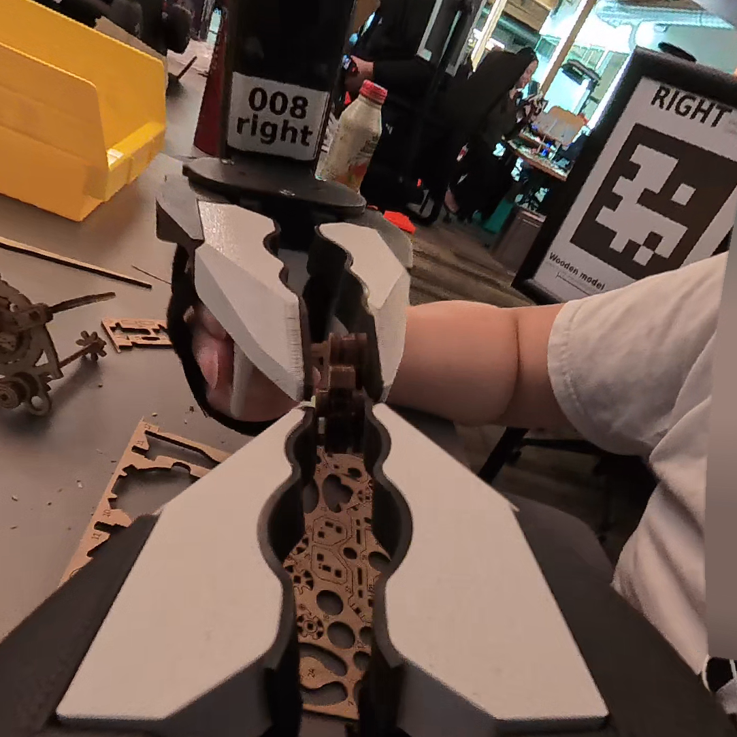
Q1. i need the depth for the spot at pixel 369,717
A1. approximately 19.3 cm

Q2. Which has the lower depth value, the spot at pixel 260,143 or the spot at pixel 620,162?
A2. the spot at pixel 260,143

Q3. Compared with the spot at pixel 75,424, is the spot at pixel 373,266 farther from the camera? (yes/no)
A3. no

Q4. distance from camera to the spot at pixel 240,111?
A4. approximately 24.3 cm

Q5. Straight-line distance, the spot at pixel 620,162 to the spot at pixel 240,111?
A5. approximately 66.7 cm

